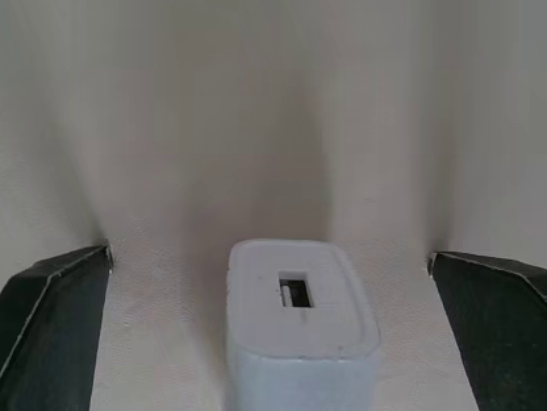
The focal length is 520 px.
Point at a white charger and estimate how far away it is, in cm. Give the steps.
Location: (304, 339)
Opposite edges: (229, 378), (374, 384)
Size in pixels = √((374 − 229)² + (384 − 378)²) = 145 px
True size ≈ 2.2 cm
Depth = focal length × true size ÷ size in pixels = 520 × 2.2 ÷ 145 = 7.9 cm
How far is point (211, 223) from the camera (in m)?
0.102
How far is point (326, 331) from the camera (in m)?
0.079
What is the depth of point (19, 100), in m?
0.093
